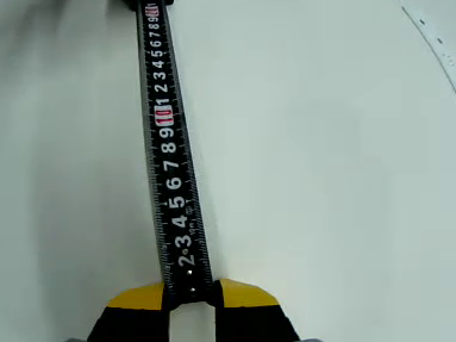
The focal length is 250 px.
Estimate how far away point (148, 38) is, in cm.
15.0
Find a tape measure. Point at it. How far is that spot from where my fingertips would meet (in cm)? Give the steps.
Where the fingertips would meet: pixel (202, 278), depth ≈ 12.5 cm
Tape measure: pixel (182, 247), depth ≈ 11.1 cm
Forward = object depth - fingertip depth = 11.1 - 12.5 = -1.4 cm
Right of the fingertips ≈ -1.0 cm
Down from the fingertips ≈ -2.4 cm
Straight-line distance = sqrt(forward^2 + right^2 + down^2) = sqrt((-1.4)^2 + (-1.0)^2 + (-2.4)^2) = 3.0 cm
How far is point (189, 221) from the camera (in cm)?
11.5
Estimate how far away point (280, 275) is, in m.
0.12
